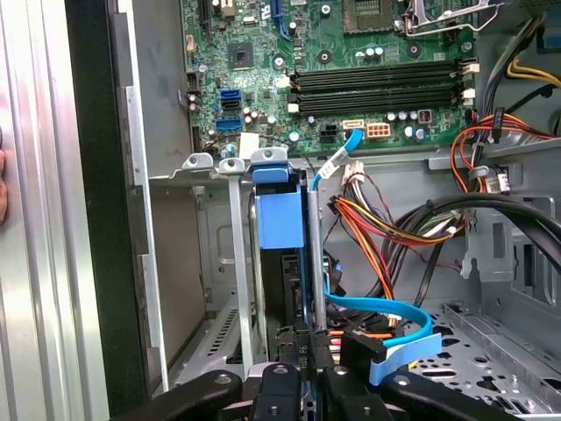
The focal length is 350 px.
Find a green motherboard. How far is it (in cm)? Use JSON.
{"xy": [294, 72], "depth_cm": 29.4}
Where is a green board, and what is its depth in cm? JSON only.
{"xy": [320, 32], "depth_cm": 29.9}
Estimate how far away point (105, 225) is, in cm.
15.6
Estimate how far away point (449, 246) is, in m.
0.318
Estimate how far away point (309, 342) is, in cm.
14.9
